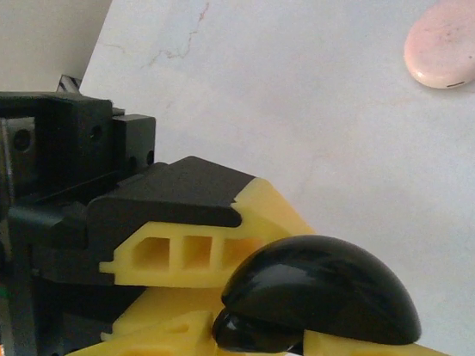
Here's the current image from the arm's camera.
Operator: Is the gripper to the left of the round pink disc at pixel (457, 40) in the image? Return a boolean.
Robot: True
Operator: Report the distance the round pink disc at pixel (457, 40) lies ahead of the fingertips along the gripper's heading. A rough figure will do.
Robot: 13cm
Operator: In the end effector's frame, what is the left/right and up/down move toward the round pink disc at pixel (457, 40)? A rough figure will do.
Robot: Right by 11cm, up by 7cm
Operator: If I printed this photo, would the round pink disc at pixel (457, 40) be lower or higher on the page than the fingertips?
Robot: Higher
